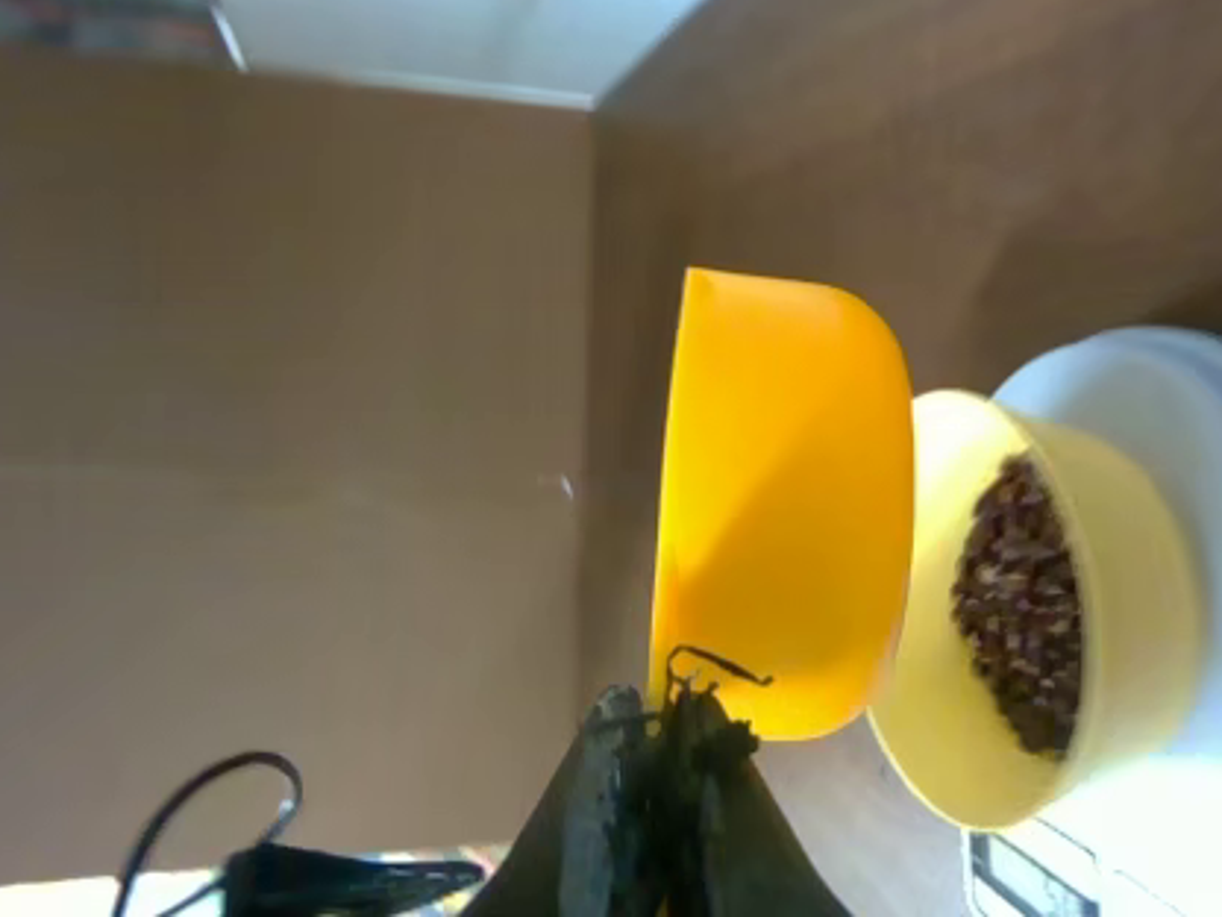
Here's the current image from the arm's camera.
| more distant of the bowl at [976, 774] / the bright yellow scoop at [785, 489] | The bowl |
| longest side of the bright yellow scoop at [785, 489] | 6.3 centimeters |
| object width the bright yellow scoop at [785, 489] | 3.3 centimeters |
